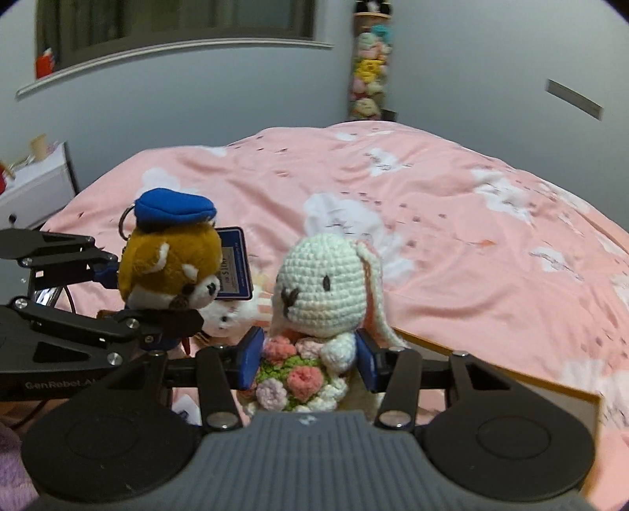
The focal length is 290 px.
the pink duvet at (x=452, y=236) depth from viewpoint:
55 cm
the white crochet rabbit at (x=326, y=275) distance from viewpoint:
12 cm
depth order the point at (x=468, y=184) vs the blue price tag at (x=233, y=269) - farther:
the point at (x=468, y=184)
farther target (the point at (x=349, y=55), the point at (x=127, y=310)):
the point at (x=349, y=55)
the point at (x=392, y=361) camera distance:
10 cm
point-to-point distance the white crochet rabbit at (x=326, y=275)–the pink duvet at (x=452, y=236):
51 cm
